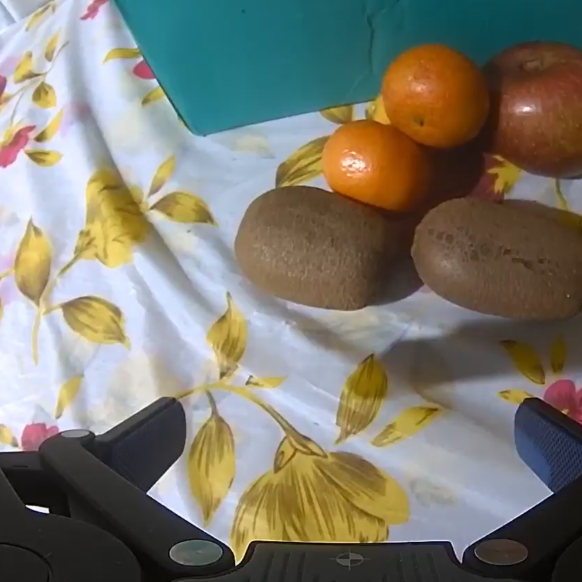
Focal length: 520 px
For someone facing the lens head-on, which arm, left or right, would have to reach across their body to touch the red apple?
Right.
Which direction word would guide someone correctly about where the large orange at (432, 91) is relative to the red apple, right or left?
Left.
